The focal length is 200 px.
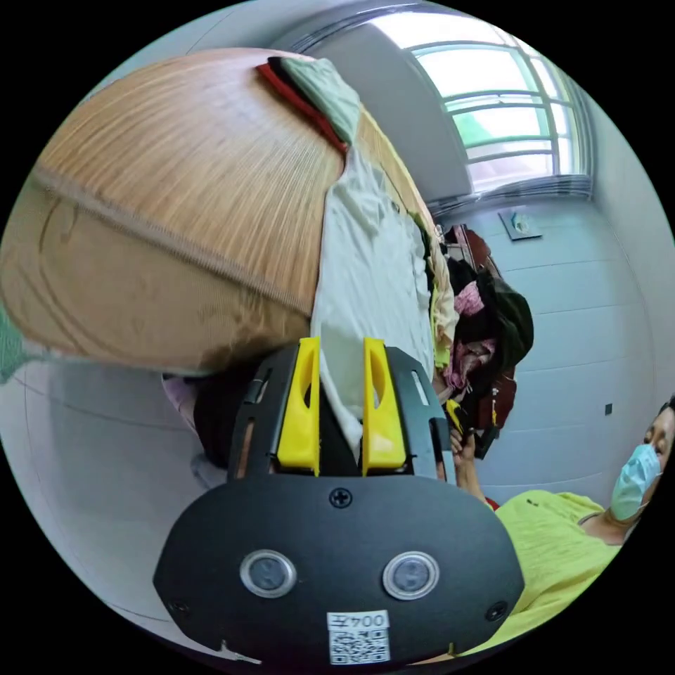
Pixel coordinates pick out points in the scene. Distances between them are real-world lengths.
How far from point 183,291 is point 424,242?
3.080 feet

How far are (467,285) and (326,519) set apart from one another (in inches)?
50.41

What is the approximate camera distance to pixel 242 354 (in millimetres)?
232

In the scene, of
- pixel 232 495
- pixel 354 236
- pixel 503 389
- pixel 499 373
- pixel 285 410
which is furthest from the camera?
pixel 503 389

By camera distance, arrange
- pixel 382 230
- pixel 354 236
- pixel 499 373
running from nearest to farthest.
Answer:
1. pixel 354 236
2. pixel 382 230
3. pixel 499 373

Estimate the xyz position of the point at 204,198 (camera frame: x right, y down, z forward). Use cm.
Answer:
(-13.2, -14.1, 13.2)

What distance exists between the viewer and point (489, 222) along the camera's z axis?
6.344 feet

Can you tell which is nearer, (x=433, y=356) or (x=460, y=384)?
(x=433, y=356)

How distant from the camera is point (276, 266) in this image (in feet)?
0.654

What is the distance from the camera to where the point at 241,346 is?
0.716 ft

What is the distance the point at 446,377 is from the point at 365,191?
929 mm

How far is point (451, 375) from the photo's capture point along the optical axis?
1005mm

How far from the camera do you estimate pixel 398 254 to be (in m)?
0.565

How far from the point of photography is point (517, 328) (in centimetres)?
88.1

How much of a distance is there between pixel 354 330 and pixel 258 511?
10.92 inches

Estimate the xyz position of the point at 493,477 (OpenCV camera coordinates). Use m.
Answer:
(1.598, 1.385, 1.411)

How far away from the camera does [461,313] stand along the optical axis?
0.942 meters

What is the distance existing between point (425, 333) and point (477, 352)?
21.03 inches

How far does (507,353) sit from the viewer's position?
34.32 inches

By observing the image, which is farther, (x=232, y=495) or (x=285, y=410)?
(x=285, y=410)

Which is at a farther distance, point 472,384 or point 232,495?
point 472,384

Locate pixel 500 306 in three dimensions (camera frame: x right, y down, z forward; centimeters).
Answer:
(90.9, -21.6, 90.6)

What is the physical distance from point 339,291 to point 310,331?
7.8 cm
